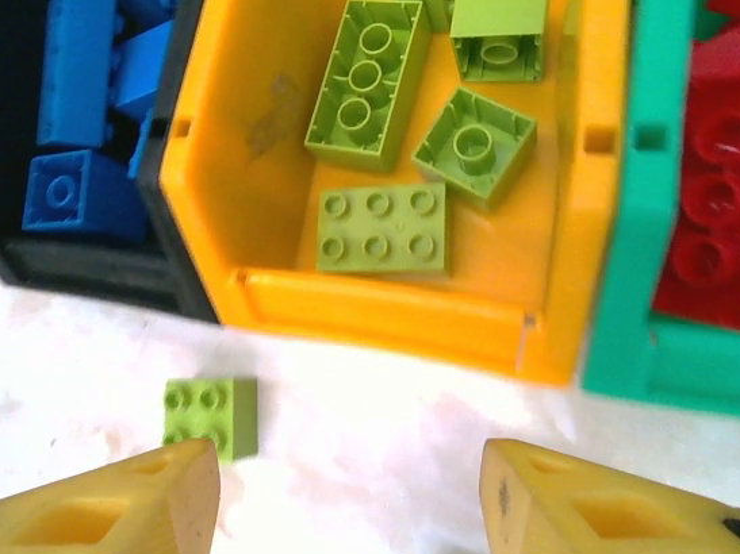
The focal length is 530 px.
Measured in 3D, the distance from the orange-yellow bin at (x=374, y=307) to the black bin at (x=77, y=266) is 0.129 metres.
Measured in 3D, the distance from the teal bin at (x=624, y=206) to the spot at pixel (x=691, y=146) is 0.043 metres.
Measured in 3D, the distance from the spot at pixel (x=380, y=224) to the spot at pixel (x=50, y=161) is 0.145 metres.
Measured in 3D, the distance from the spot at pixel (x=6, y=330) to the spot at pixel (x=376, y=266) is 0.212 metres.
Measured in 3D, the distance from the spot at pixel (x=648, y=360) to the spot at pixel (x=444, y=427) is 0.080 metres.
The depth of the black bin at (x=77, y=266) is 0.211 metres.
